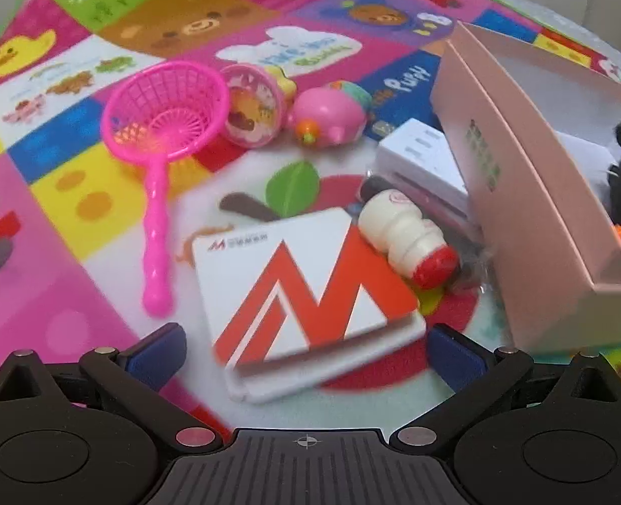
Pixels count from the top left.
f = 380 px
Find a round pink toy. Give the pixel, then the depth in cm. [249, 106], 22.0 centimeters
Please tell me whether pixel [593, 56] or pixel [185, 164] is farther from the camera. pixel [593, 56]
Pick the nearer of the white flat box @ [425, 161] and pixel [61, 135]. white flat box @ [425, 161]
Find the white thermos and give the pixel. Not in view.
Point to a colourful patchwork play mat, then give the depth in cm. [54, 257], 17.1 centimeters
